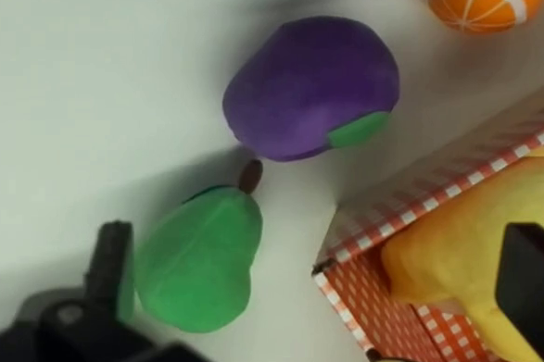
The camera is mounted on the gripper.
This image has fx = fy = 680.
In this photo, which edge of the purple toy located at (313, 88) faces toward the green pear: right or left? left
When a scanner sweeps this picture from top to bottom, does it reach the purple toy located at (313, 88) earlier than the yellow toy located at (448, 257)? yes
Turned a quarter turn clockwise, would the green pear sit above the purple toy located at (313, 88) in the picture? yes
